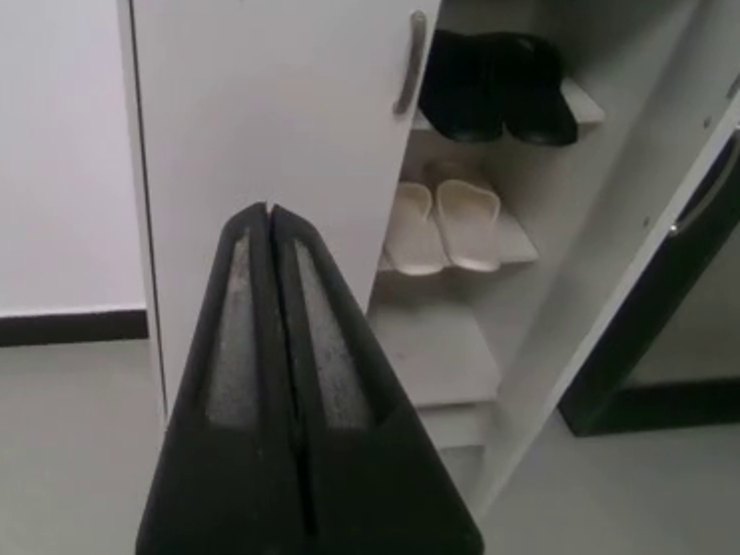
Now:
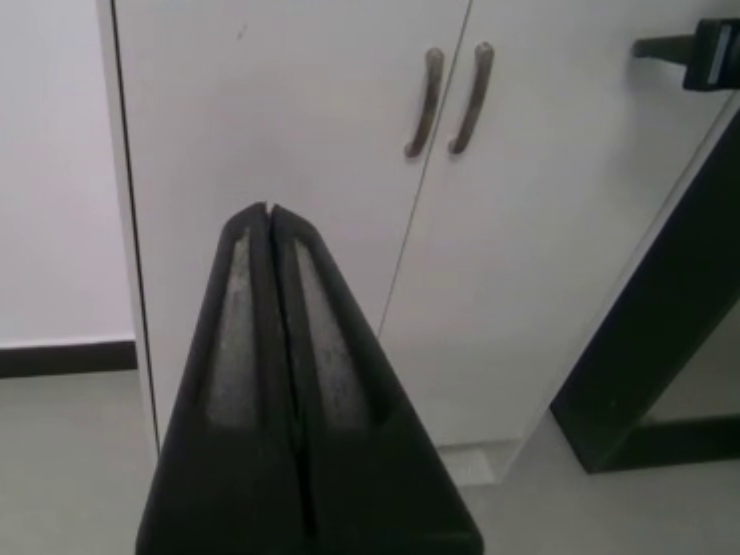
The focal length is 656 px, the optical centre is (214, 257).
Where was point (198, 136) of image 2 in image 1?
[204, 93]
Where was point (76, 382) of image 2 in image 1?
[87, 350]
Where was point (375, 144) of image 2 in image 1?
[366, 103]
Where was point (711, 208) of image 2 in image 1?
hidden
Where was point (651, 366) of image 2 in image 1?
[633, 329]
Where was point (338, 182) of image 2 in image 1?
[332, 139]
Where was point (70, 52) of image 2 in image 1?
[85, 28]
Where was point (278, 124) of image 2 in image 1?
[276, 83]
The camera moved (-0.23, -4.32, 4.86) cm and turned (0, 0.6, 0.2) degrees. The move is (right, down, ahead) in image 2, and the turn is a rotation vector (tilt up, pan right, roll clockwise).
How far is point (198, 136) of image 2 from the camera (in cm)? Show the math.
Match in image 1: (204, 93)
Lens distortion: small
Corrected for the turn = (204, 93) rotated by (0, -0.6, -0.2) degrees = (197, 93)
Shift in y = 93 - 136 = -43 px
Pixels from centre = 93 - 257 = -164 px
Depth = (focal length × move down - pixels from centre × move ahead) / shift = (656 × (-4.32) - (-164) × 4.86) / (-43) = (-2833.92 - (-797.04)) / (-43) = -2036.88 / (-43) = 47.4 cm
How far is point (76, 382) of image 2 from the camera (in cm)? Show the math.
Match in image 1: (87, 350)
Lens distortion: small
Corrected for the turn = (87, 350) rotated by (0, -0.6, -0.2) degrees = (80, 351)
Shift in y = 351 - 382 = -31 px
Pixels from centre = 351 - 257 = 94 px
Depth = (focal length × move down - pixels from centre × move ahead) / shift = (656 × (-4.32) - 94 × 4.86) / (-31) = (-2833.92 - 456.84) / (-31) = -3290.76 / (-31) = 106.2 cm
